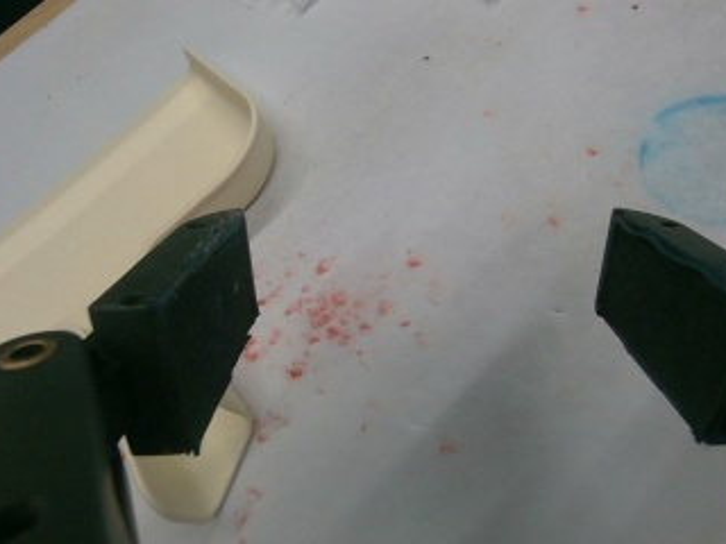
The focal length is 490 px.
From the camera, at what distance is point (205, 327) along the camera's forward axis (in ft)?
0.287

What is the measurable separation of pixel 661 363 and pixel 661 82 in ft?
0.393

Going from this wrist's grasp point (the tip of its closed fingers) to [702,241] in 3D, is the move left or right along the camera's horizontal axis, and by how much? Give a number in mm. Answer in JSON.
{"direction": "right", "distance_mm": 46}

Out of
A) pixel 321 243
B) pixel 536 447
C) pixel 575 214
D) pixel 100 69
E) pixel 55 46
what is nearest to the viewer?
pixel 536 447

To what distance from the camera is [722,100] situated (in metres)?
0.147

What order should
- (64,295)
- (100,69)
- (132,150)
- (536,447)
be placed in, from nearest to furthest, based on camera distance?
(536,447), (64,295), (132,150), (100,69)

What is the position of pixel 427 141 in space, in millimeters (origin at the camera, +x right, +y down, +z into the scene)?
(24, -48, 182)

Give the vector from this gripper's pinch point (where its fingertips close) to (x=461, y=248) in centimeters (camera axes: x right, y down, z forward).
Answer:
(1.8, -0.3, 4.9)

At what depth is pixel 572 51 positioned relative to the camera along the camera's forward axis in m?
0.178

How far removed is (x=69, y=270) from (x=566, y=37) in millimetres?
222

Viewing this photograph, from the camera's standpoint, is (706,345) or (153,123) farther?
(153,123)

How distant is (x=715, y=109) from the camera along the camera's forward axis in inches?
5.78

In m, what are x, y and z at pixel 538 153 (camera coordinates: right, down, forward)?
(0.060, -0.040, 0.163)

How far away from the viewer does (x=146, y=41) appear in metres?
0.289

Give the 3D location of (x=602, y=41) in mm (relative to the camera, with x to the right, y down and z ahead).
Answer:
(89, -86, 175)

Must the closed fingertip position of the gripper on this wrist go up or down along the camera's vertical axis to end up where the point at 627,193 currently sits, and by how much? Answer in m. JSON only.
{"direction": "up", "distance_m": 0.020}

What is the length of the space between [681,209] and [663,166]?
16mm

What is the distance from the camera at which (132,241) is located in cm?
21.1

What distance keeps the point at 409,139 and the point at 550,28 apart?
2.84 inches

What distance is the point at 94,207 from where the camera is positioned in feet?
0.756

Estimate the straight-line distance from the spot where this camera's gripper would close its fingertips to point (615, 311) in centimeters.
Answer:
4.1

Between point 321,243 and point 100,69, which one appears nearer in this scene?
point 321,243

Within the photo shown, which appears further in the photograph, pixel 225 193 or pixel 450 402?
pixel 225 193

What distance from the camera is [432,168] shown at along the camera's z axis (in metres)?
0.175

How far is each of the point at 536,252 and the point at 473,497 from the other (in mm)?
72

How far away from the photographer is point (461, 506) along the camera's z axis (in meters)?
0.122

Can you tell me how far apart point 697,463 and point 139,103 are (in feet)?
0.915
